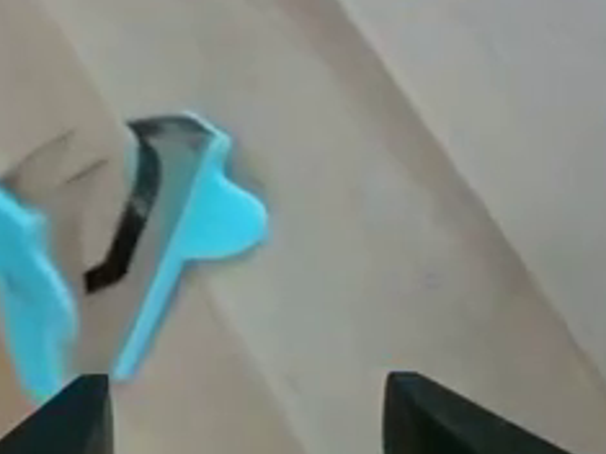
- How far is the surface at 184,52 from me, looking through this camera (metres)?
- 0.142m
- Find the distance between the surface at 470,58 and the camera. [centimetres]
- 11.7cm
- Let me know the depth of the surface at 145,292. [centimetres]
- 14.6cm
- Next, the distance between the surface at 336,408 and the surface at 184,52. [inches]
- 2.5in
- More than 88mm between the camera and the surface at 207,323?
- Yes
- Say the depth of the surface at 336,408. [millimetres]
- 132mm
